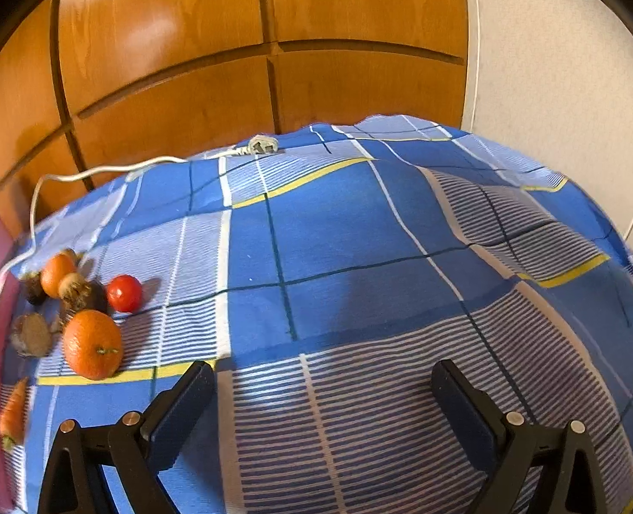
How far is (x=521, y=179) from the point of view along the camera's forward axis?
27.5 centimetres

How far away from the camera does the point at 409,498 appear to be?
62 millimetres

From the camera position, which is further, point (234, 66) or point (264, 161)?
point (234, 66)

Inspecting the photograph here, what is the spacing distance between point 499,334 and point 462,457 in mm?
70

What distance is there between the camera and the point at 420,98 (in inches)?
16.95

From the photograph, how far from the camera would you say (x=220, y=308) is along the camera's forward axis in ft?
0.469

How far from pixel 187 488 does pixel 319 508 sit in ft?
0.180

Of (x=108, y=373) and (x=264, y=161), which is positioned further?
(x=264, y=161)

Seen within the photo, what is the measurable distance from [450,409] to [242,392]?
0.288ft

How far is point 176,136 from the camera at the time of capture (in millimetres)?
372

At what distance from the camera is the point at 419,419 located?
8.9cm

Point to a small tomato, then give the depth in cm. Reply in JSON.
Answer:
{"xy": [124, 292], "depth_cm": 13.4}

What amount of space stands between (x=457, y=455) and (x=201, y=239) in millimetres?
217

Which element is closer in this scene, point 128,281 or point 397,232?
point 128,281

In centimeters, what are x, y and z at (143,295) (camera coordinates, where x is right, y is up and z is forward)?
(-12.2, -2.4, 15.6)

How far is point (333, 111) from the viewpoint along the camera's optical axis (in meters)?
0.421

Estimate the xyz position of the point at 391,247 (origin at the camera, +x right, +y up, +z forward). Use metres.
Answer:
(0.050, 0.007, 0.175)

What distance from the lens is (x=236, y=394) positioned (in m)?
0.103
